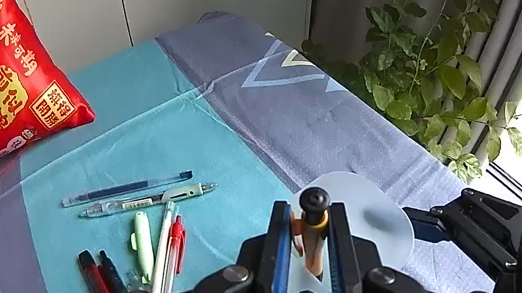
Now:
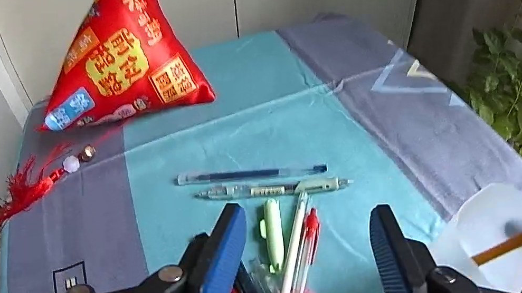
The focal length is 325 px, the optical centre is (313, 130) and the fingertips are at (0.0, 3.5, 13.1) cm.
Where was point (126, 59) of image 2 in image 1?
[7, 93]
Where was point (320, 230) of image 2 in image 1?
[186, 237]
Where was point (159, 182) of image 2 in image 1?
[50, 206]
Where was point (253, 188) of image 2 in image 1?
[124, 202]
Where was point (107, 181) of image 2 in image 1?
[8, 212]
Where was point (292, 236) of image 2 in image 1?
[159, 246]
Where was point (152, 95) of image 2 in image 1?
[36, 124]
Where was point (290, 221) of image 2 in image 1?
[158, 231]
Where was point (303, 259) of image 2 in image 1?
[169, 268]
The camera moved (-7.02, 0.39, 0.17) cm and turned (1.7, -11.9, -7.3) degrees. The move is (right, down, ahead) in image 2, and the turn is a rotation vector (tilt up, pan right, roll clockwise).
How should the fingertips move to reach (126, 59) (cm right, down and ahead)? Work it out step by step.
In image 1: (7, 93)
Lens distortion: too large to triangulate
Estimated depth ≈ 28.3 cm
Right of the camera ≈ -18.8 cm
Down from the camera ≈ -7.2 cm
Offset = (right, down, depth) - fingertips = (-18.8, -7.2, 28.3) - (0.0, 3.5, 13.1) = (-18.8, -10.7, 15.2) cm
Is that point where the fingertips would close? no
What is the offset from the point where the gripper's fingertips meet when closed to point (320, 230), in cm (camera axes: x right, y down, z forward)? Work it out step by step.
In image 1: (186, 237)
Lens distortion: too large to triangulate
Estimated depth ≈ 26.4 cm
Right of the camera ≈ 0.6 cm
Down from the camera ≈ 8.4 cm
Offset = (right, down, depth) - fingertips = (0.6, 8.4, 26.4) - (0.0, 3.5, 13.1) = (0.6, 4.9, 13.3) cm
Is that point where the fingertips would close? no
